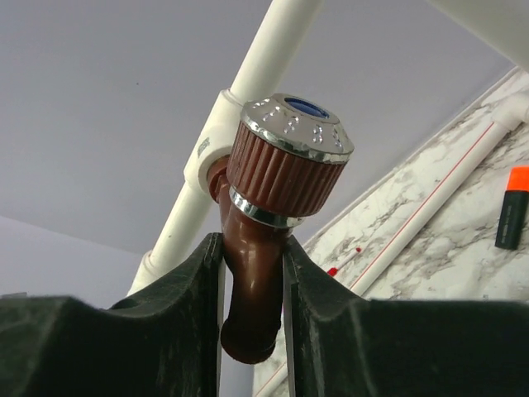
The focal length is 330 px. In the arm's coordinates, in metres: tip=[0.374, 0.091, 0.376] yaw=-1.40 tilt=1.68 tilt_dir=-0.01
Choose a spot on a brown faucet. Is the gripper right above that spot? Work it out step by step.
Brown faucet: pixel (276, 179)
Where the gripper would land: right of the image
Error right in the image: about 0.044 m (measured in the arm's xy plane; from this camera angle, the point appears left of the landing spot)
Error up in the image: about -0.015 m
Image right, in the arm's axes = (cos(yaw), sin(yaw)) = (cos(-1.40), sin(-1.40)) = (0.170, -0.985)
Image up, in the arm's axes = (-sin(yaw), cos(yaw)) = (0.985, 0.170)
Move = error right * image right + error up * image up = 0.044 * (0.170, -0.985) + (-0.015) * (0.985, 0.170) = (-0.007, -0.046) m
New position = tip + move = (0.374, 0.091) + (-0.007, -0.046) = (0.367, 0.045) m
Distance to move = sqrt((-0.007)^2 + (-0.046)^2) = 0.047 m
Lined up (within 0.02 m)? 0.047 >= 0.02, so no
